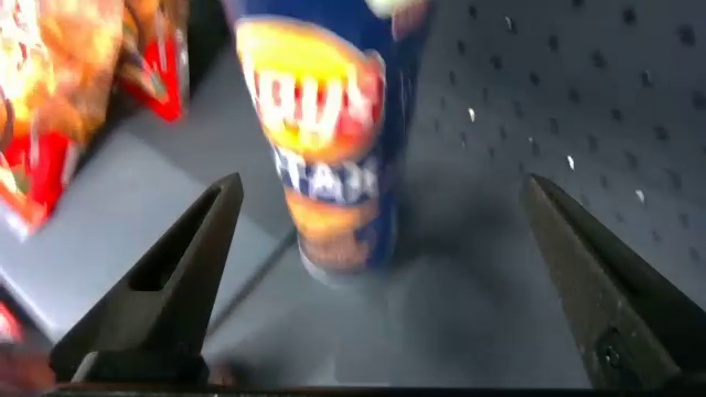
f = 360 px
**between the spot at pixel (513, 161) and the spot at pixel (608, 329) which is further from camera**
I think the spot at pixel (513, 161).

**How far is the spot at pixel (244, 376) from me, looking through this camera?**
21.7 centimetres, roughly.

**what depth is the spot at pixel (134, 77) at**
Roughly 30.0 centimetres from the viewpoint.

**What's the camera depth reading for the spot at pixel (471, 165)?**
Its depth is about 30.3 centimetres.

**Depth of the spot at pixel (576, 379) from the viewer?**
Maybe 21.6 centimetres.

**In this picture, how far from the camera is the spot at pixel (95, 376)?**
It's about 6.1 centimetres away.

